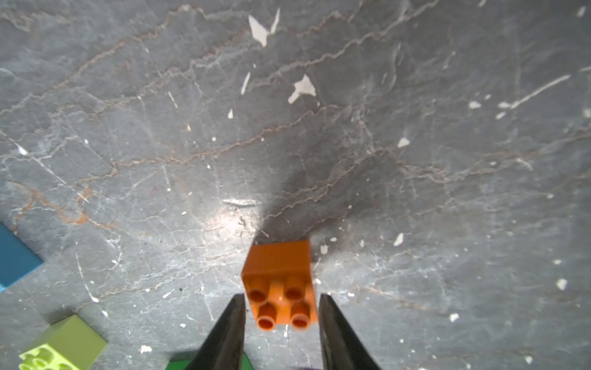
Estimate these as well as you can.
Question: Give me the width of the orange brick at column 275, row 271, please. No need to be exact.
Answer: 3 centimeters

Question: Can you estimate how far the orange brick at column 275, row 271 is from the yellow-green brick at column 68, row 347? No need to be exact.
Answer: 16 centimeters

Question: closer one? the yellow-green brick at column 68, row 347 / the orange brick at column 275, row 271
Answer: the orange brick

